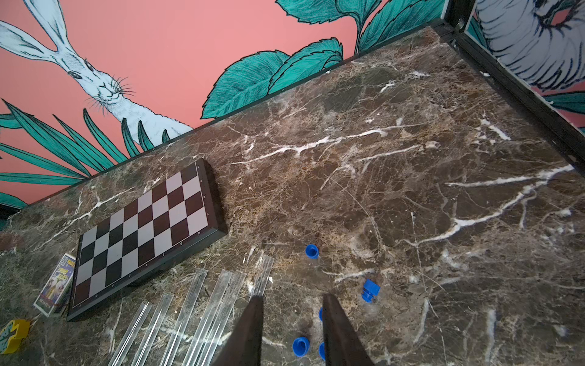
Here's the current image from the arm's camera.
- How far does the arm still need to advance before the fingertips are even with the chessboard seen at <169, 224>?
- 20.8 centimetres
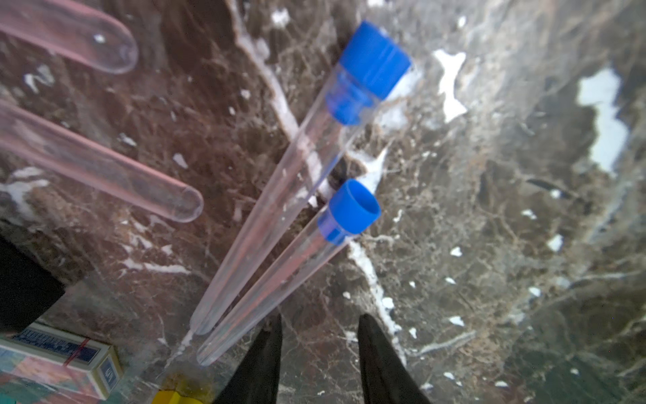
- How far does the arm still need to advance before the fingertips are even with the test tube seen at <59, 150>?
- 2.2 centimetres
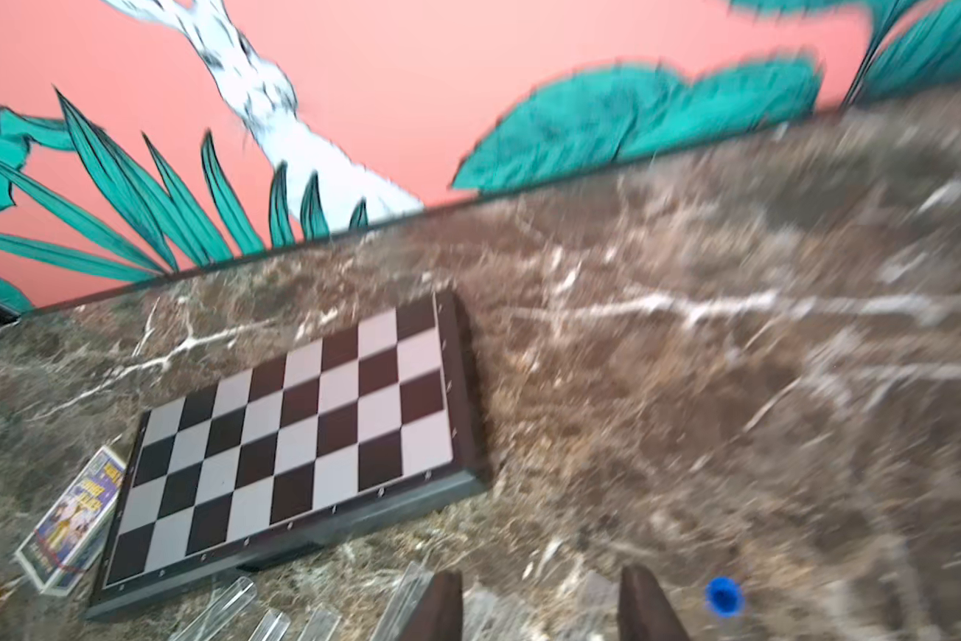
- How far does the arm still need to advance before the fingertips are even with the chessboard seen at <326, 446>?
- 19.7 centimetres
